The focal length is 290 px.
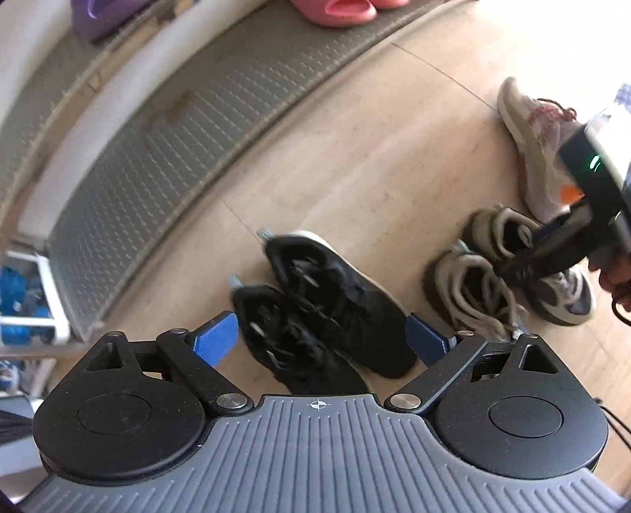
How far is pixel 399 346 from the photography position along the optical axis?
35.8 centimetres

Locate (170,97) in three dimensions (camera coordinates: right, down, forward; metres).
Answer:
(-0.303, -0.299, 0.482)

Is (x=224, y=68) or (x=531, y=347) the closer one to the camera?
(x=531, y=347)

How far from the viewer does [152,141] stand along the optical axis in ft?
1.539

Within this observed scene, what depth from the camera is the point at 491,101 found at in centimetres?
45.6

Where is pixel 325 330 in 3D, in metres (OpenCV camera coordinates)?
(0.005, 0.103, 0.349)

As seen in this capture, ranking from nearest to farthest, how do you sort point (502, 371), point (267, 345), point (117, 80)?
point (502, 371) → point (267, 345) → point (117, 80)

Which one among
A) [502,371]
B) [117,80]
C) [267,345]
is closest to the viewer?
[502,371]

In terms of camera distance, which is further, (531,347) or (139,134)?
(139,134)

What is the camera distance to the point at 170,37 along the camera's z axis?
0.418m

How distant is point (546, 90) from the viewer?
446 millimetres

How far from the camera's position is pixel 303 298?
34.2 cm

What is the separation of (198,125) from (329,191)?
26.4 cm

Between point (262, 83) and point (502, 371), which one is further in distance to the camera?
point (262, 83)

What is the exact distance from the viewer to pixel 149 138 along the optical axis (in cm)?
47.2

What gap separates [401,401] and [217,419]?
4.2 centimetres

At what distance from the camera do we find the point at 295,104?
446 millimetres

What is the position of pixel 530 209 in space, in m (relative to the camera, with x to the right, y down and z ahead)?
(0.352, -0.061, 0.400)

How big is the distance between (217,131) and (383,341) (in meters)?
0.418

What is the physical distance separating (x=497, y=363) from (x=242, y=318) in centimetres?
31.6

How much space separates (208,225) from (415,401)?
0.478 metres

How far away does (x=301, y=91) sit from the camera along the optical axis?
1.463 ft

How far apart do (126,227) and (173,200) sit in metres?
0.118
